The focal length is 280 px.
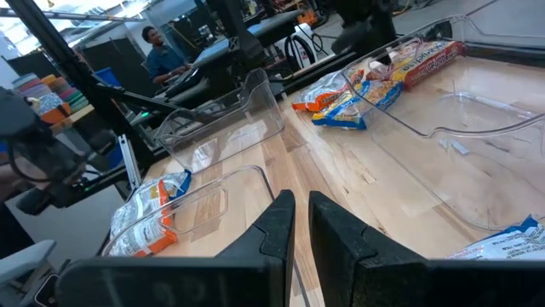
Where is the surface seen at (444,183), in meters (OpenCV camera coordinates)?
(0.174, 0.028, 0.284)

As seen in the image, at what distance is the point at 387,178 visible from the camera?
1.077ft

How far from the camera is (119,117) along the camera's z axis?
29.60 inches

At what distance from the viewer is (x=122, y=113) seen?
0.76 meters

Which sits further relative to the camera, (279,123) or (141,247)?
(279,123)

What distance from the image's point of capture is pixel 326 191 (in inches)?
14.16

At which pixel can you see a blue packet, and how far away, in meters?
[511, 243], 0.143 meters

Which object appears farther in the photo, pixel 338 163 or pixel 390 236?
pixel 338 163

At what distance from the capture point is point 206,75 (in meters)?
1.15

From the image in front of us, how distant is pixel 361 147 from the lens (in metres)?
0.41

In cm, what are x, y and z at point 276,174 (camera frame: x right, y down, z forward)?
(-0.2, 3.0, 45.9)

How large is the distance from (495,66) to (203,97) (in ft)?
3.37

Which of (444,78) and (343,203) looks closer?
(343,203)

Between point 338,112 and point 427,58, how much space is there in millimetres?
195

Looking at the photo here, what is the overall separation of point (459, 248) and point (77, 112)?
365.8cm

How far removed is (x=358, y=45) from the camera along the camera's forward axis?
18.76 inches

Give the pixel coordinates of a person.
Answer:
(157, 52)

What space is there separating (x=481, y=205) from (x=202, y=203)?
1.337 feet

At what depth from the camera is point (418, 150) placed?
13.63 inches
